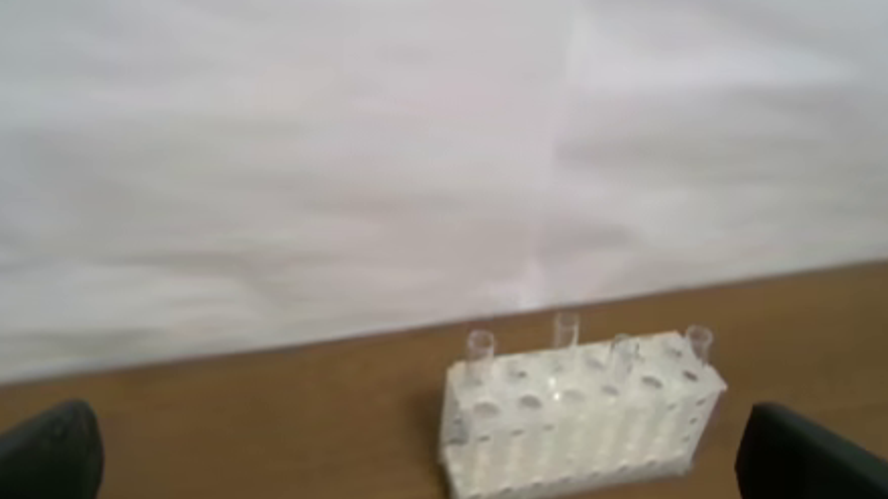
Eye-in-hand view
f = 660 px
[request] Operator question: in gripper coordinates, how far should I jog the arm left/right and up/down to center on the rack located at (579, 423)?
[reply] right by 3.8 inches, then down by 9.2 inches
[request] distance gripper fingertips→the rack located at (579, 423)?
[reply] 13.8 inches
